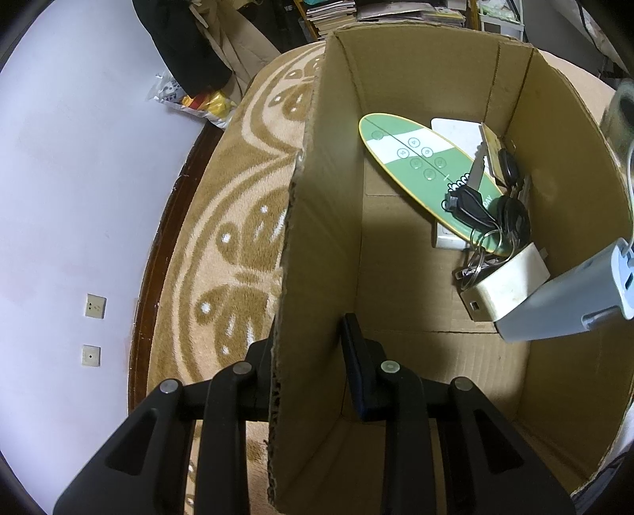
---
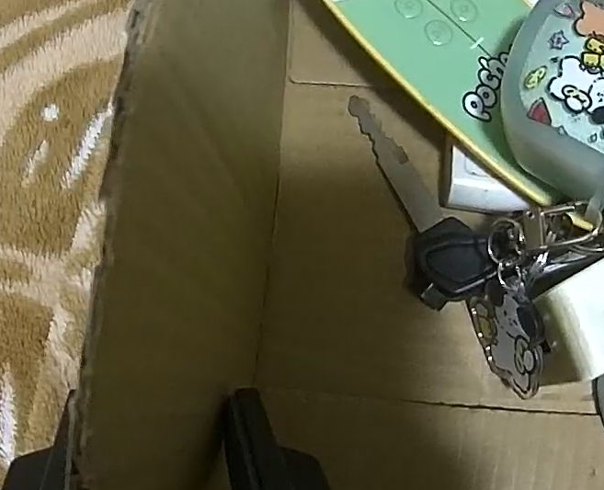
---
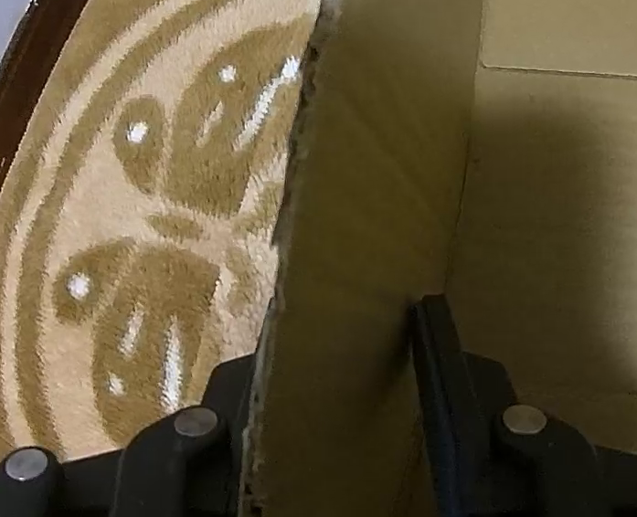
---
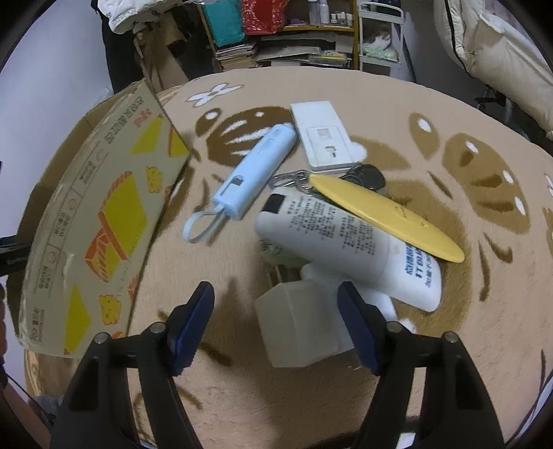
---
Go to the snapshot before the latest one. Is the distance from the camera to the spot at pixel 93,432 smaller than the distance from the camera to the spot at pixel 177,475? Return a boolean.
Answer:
false
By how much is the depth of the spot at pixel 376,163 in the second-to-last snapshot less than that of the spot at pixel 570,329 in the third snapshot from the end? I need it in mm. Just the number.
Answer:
25
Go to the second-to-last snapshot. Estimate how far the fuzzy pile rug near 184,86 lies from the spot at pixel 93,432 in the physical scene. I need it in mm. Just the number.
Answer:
163
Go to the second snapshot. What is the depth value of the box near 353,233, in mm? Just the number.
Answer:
172
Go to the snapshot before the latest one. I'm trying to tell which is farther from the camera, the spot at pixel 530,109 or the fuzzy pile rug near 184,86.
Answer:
fuzzy pile rug near 184,86
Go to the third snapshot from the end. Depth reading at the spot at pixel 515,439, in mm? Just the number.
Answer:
151
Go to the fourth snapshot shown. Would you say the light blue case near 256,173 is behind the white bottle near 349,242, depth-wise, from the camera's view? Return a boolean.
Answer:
true
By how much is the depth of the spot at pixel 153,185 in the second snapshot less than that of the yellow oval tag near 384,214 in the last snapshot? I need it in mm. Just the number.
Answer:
53
